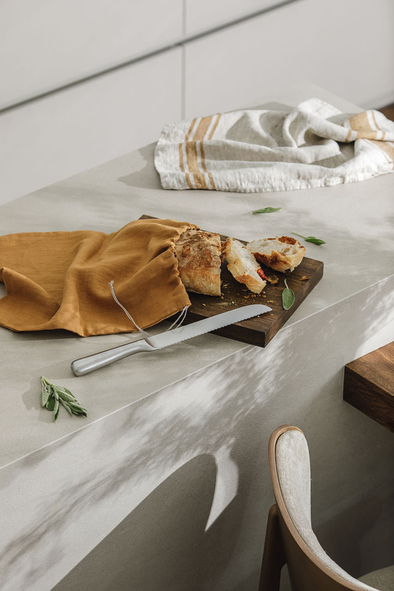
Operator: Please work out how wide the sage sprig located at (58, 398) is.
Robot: 0.05 meters.
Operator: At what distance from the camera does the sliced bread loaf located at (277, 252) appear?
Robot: 1.64 meters.
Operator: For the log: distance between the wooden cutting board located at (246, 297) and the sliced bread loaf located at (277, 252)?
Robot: 0.09 meters.
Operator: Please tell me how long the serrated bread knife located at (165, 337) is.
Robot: 0.32 meters.
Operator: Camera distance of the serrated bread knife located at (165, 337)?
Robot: 1.55 meters.
